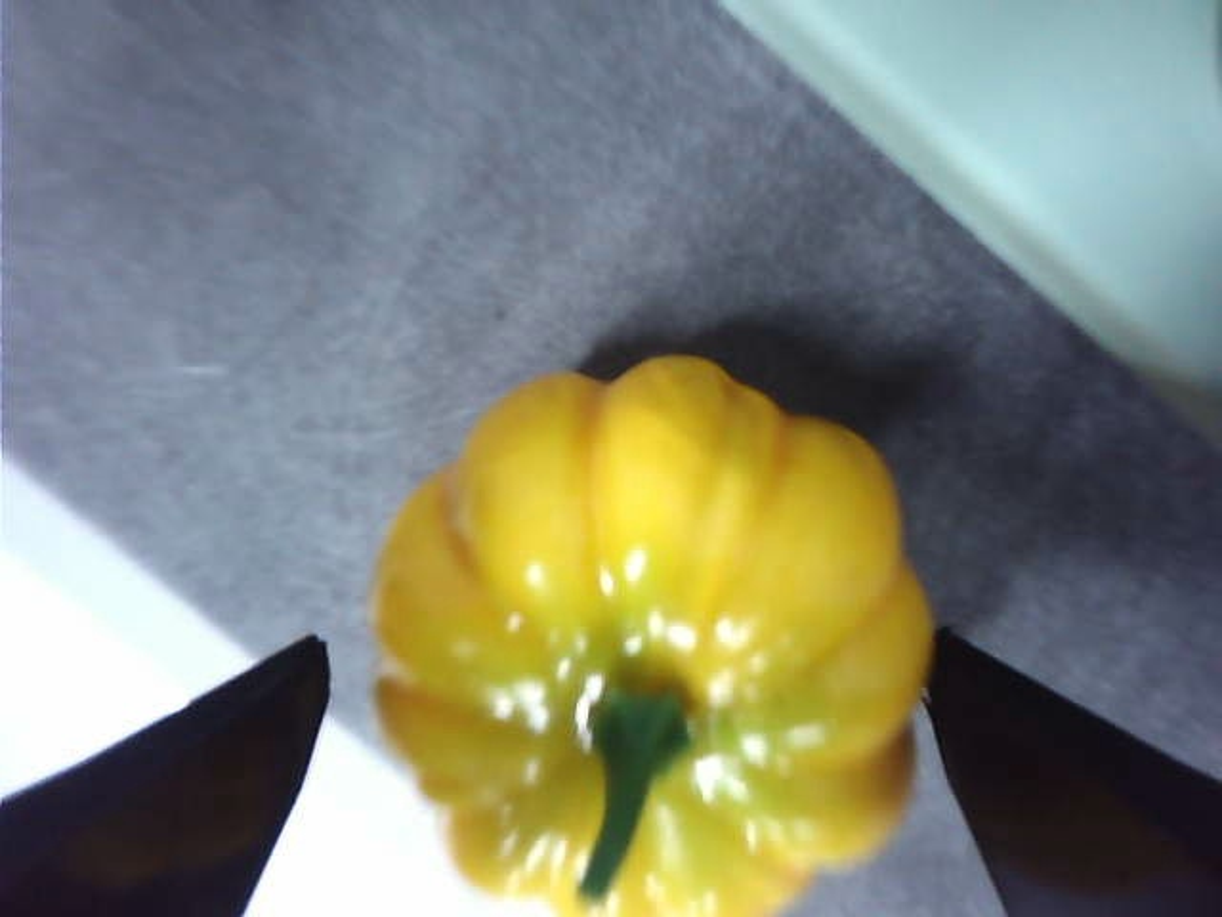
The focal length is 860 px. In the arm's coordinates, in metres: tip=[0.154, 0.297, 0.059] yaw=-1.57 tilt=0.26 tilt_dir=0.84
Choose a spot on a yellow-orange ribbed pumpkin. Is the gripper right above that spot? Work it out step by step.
Yellow-orange ribbed pumpkin: at (650, 612)
Where the gripper would land: (633, 662)
Gap right in the picture ≈ 0.005 m
Gap up in the picture ≈ 0.014 m
Picture right, in the arm's axes = (cos(yaw), sin(yaw)) = (cos(-1.57), sin(-1.57)) = (0.001, -1.000)
Picture up, in the arm's axes = (-sin(yaw), cos(yaw)) = (1.000, 0.001)
Move = gap right × picture right + gap up × picture up = 0.005 × (0.001, -1.000) + 0.014 × (1.000, 0.001) = (0.014, -0.005) m
Goal = tip + move = (0.154, 0.297) + (0.014, -0.005) = (0.168, 0.292) m
Distance to move = √(0.014² + (-0.005)²) = 0.015 m
Lined up (within 0.02 m)? 0.015 < 0.02, so yes
